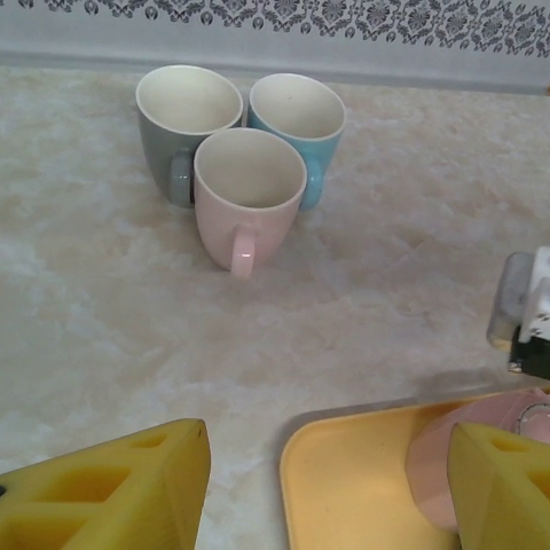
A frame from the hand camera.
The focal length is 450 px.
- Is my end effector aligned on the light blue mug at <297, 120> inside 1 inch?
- nope
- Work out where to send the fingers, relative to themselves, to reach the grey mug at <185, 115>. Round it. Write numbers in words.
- left: five inches, then up: one inch, then forward: thirteen inches
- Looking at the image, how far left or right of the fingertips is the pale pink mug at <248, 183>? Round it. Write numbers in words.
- left: three inches
